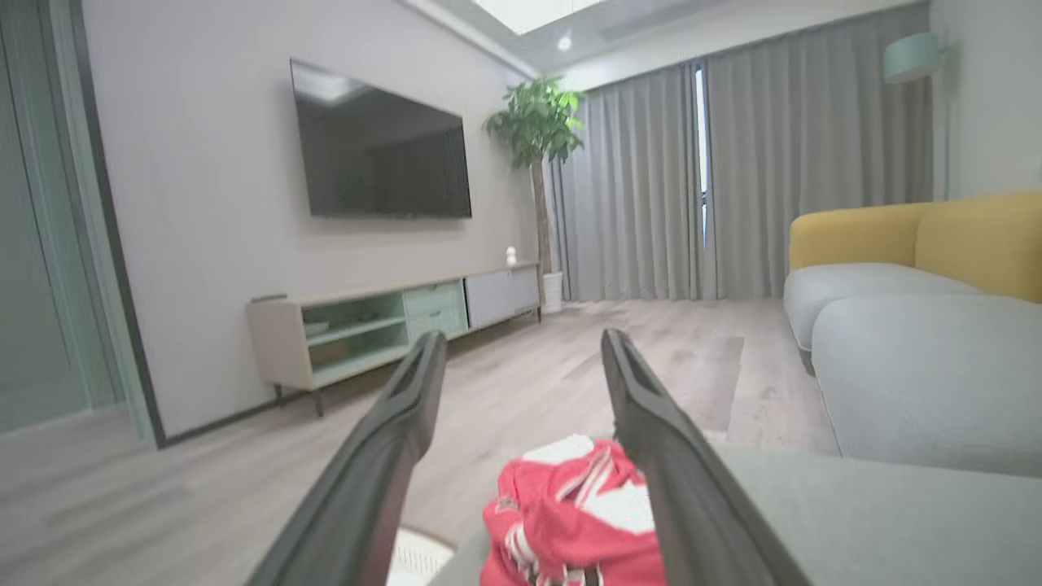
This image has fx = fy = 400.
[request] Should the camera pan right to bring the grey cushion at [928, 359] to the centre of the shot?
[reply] Yes.
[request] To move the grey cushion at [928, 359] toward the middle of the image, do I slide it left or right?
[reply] Left.
